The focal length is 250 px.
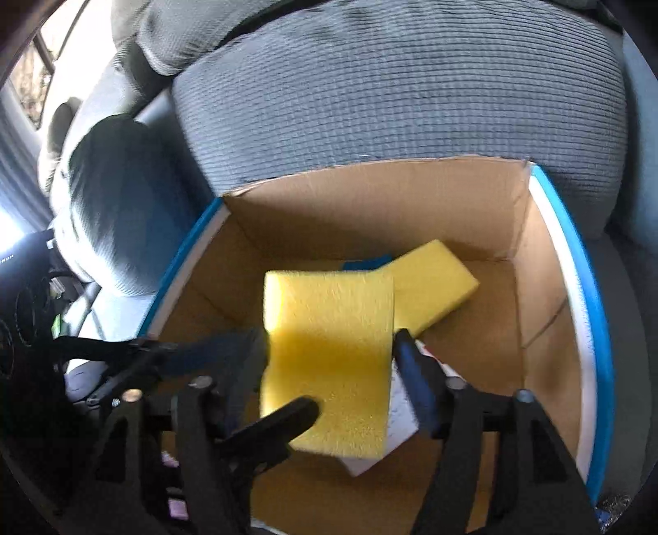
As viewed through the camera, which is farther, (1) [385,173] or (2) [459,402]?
(1) [385,173]

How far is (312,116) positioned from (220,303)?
209mm

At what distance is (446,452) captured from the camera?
0.158ft

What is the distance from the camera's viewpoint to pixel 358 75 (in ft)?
0.488

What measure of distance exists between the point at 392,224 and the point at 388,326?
0.455 feet

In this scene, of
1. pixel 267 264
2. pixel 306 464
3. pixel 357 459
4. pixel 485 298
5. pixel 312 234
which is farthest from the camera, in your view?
pixel 267 264

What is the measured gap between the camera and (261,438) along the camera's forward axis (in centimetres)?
7.6

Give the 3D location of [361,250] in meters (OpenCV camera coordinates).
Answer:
(0.034, -0.019, 0.270)

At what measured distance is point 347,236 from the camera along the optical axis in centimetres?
25.9

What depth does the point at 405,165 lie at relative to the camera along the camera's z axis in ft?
0.587

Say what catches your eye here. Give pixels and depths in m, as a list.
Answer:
- open cardboard box (370, 197): 0.212 m

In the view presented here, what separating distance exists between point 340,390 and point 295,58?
24.0 centimetres

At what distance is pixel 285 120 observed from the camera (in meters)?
0.187

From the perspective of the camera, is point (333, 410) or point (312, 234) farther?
point (312, 234)

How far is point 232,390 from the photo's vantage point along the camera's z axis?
0.074 metres

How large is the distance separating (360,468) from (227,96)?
0.336 metres

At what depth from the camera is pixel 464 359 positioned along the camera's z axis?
0.185 m

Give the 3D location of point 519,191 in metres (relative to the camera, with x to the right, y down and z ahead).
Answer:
(0.156, -0.063, 0.158)
